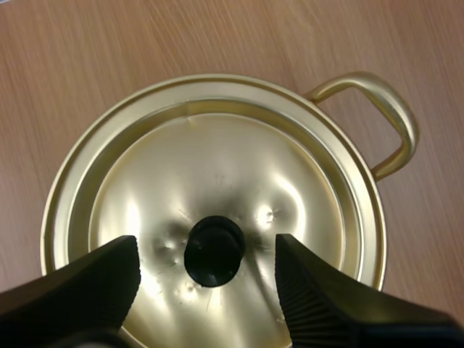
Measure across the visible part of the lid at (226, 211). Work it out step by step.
Real size ~ 17.0 cm
Endpoints: (46, 211), (381, 211)
Size in the image = 381 - 46 = 335 px
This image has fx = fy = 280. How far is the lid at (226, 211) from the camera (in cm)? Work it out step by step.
Distance from the camera = focal length * real size / size in the image = 280 * 17.0 / 335 = 14.2 cm
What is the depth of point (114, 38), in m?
0.208
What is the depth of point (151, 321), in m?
0.138
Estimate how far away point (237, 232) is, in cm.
12.7
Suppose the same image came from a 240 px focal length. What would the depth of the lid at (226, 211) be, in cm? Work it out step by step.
Distance from the camera = focal length * real size / size in the image = 240 * 17.0 / 335 = 12.2 cm
